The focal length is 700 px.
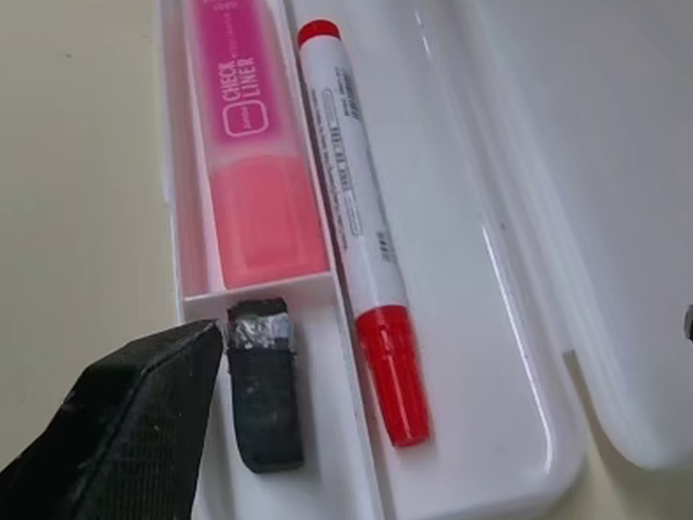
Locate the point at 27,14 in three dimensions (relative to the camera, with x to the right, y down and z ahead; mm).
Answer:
(-103, -80, 231)

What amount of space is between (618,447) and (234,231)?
10.7cm

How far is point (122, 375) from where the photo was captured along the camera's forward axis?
0.257 feet

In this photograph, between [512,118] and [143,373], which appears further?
[512,118]

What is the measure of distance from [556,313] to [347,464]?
6.5 cm

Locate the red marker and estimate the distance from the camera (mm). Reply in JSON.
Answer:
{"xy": [356, 227], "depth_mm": 181}

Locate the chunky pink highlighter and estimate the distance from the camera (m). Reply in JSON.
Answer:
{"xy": [250, 171], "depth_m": 0.186}

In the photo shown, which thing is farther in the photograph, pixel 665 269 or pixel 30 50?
pixel 30 50

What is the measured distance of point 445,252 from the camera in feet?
0.62

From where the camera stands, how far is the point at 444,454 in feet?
0.54

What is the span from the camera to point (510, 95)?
196 mm

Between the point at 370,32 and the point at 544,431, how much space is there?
13.6 centimetres

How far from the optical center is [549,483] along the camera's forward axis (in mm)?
160

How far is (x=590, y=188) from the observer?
6.53 inches

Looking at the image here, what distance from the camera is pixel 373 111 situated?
0.692 feet

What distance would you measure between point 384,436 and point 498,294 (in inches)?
1.92

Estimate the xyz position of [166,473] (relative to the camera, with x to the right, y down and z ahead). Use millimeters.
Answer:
(-21, 25, 82)

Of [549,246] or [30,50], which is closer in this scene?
[549,246]

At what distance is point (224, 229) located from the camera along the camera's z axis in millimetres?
180
